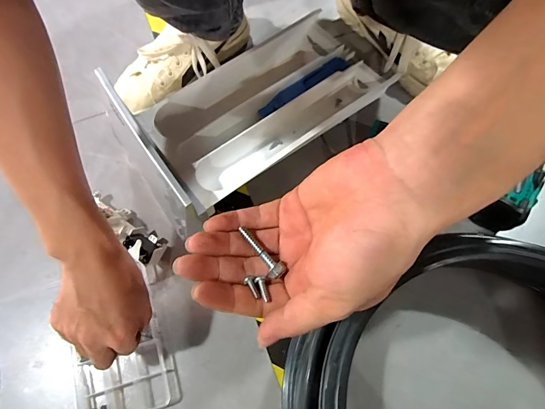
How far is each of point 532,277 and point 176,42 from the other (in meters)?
0.512

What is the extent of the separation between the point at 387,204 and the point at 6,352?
460 mm

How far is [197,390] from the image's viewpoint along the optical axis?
364mm

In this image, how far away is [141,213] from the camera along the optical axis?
1.483 feet

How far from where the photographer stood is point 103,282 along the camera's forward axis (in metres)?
0.293

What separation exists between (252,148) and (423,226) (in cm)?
30.2

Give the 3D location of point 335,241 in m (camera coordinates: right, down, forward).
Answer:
(0.029, 0.018, 0.162)

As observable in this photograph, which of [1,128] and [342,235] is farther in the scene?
[1,128]

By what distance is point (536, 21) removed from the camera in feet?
0.495

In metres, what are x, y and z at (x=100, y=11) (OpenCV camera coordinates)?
(-0.317, -0.353, 0.631)

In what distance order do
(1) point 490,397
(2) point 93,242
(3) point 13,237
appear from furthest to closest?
1. (3) point 13,237
2. (1) point 490,397
3. (2) point 93,242

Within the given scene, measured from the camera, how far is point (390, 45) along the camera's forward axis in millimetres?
498

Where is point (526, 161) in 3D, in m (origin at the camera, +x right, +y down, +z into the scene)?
(0.109, -0.018, 0.156)

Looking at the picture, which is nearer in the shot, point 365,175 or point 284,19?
point 365,175

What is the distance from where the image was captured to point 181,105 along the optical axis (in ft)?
1.452

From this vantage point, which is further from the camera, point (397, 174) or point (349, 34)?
point (349, 34)

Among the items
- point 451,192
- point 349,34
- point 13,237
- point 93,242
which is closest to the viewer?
point 451,192

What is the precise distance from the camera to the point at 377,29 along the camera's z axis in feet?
1.609

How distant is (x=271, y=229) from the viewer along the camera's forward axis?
0.226 metres

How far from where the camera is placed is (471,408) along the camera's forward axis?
0.365 metres

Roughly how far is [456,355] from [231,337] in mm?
252

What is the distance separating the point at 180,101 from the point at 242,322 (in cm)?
28.4

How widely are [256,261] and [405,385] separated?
0.272m
